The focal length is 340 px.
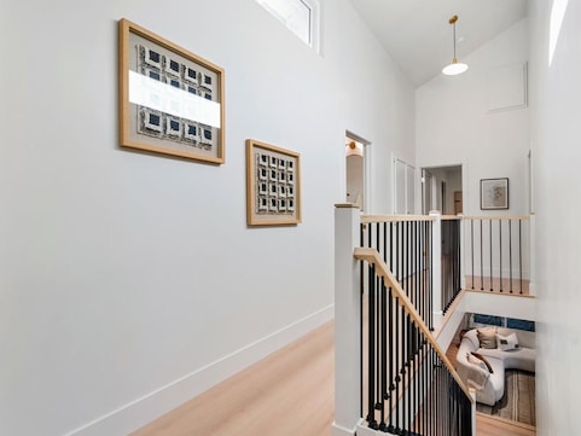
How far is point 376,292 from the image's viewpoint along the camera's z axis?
5.40 ft

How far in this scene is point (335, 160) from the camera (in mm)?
3691

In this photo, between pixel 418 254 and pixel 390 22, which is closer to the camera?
pixel 418 254

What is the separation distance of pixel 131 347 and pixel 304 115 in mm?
2378

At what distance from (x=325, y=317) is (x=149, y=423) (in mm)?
1919

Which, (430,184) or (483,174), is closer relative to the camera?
(483,174)

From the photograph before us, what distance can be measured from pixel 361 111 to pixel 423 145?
107 inches

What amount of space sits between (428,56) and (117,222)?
5.72m

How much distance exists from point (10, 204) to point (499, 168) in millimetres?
6485

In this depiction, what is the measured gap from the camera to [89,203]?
169 cm

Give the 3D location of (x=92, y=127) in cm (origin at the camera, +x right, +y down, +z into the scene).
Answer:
(-92, -43, 171)

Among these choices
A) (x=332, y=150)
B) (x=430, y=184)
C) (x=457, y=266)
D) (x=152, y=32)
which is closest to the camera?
(x=152, y=32)

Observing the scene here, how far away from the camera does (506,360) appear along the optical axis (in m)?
4.66

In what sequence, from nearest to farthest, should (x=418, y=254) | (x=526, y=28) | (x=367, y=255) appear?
1. (x=367, y=255)
2. (x=418, y=254)
3. (x=526, y=28)

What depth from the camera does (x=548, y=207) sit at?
248 cm

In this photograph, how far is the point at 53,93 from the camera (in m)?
1.58

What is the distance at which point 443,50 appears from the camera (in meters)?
5.55

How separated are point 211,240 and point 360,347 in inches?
47.8

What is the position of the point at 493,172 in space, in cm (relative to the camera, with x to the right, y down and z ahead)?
(369, -83, 573)

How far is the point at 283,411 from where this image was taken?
1.91 m

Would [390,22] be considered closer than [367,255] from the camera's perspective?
No

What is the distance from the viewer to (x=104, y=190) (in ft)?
5.75

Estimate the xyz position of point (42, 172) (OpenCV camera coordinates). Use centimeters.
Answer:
(-103, -19, 155)
